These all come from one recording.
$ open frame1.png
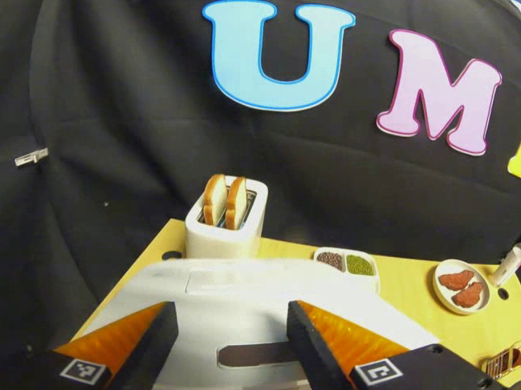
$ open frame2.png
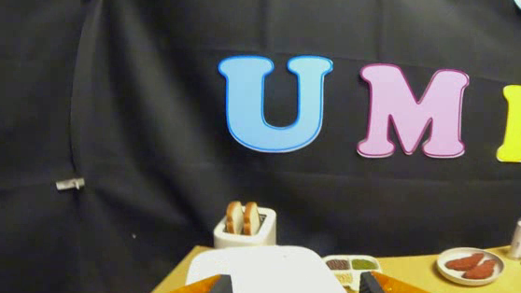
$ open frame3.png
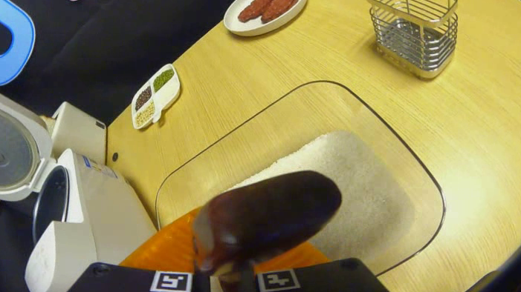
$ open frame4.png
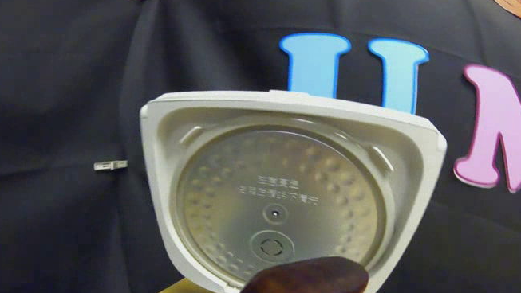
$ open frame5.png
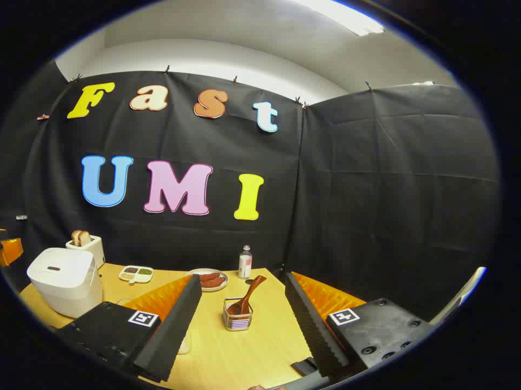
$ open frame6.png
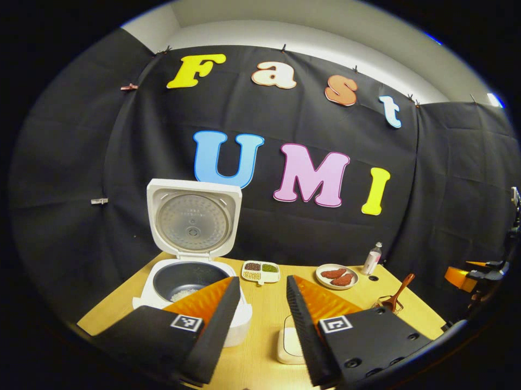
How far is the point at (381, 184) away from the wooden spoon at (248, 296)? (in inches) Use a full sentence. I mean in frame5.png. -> Measured point to point, the point at (381, 184) and the wooden spoon at (248, 296) are 35.1 inches apart.
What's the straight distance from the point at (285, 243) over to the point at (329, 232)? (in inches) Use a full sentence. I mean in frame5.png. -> From the point at (285, 243) to the point at (329, 232) it is 13.7 inches.
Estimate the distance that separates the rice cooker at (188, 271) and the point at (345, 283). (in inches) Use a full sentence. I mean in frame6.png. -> Going straight from the rice cooker at (188, 271) to the point at (345, 283) covers 22.9 inches.
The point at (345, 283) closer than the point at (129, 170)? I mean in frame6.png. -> yes
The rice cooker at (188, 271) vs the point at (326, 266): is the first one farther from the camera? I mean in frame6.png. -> no
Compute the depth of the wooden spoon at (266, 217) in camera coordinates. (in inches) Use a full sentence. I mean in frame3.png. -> The photo places the wooden spoon at (266, 217) at a depth of 3.2 inches.
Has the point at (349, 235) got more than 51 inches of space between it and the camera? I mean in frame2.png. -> no
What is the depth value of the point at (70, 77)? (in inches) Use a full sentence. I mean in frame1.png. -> Seen from the camera, the point at (70, 77) lies at a depth of 18.5 inches.
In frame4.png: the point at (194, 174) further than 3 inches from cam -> yes
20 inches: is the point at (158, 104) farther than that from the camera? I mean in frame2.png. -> yes
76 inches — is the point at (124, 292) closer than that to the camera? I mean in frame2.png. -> yes
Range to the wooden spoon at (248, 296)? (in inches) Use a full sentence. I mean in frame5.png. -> The wooden spoon at (248, 296) appears at a camera distance of 16.7 inches.
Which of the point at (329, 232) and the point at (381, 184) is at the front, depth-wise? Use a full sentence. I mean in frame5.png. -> The point at (329, 232) and the point at (381, 184) differ in depth, and the closer of them is the point at (381, 184).
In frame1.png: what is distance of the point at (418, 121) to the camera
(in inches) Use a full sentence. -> The estimated depth of the point at (418, 121) from the camera is 18.8 inches.
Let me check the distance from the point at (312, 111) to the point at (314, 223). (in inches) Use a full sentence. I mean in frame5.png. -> Measured point to point, the point at (312, 111) and the point at (314, 223) are 41.9 inches apart.
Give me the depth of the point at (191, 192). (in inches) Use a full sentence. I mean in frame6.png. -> The point at (191, 192) appears at a camera distance of 15.7 inches.
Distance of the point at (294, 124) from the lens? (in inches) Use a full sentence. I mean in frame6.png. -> The distance from the camera to the point at (294, 124) is 28.1 inches.
